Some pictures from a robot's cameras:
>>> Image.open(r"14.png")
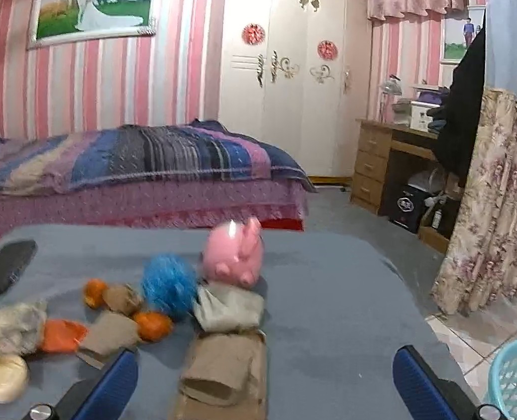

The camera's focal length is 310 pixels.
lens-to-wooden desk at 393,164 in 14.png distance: 2.25 meters
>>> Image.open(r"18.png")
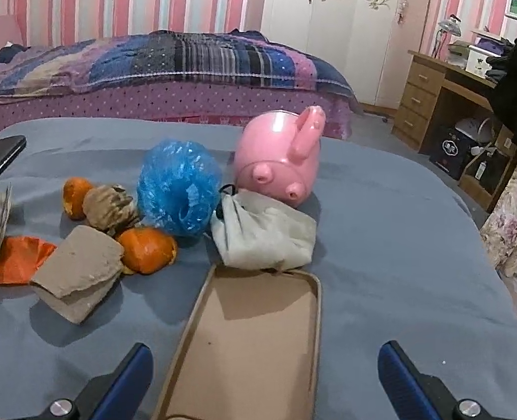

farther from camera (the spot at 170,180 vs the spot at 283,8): the spot at 283,8
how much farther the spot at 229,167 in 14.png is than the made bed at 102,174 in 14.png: 0.17 meters
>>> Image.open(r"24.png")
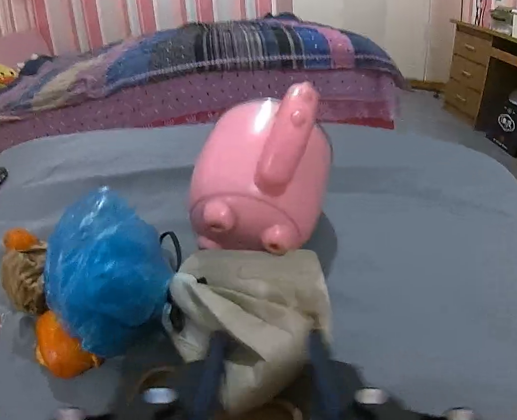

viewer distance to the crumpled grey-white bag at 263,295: 0.13 meters
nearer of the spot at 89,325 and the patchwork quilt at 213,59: the spot at 89,325
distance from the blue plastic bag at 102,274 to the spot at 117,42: 2.79 meters
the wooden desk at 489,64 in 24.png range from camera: 1.42 meters
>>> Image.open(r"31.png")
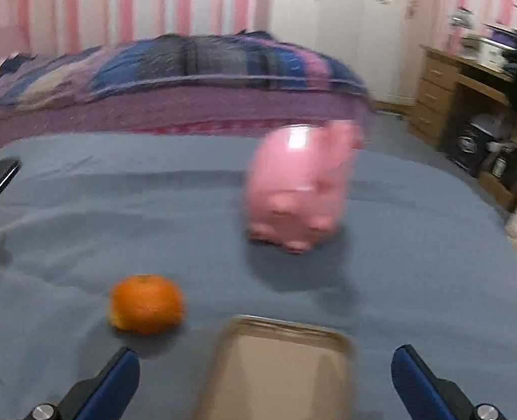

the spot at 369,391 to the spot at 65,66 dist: 1.62 meters
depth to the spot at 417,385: 0.08 meters
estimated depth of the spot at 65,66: 1.15 meters
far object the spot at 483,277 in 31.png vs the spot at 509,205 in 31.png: the spot at 509,205 in 31.png
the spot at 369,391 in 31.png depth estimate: 0.14 meters
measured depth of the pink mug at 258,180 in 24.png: 0.14 meters
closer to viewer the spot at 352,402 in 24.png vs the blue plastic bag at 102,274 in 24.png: the spot at 352,402 in 24.png
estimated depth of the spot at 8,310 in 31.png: 0.16 meters
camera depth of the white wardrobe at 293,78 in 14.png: 2.71 meters
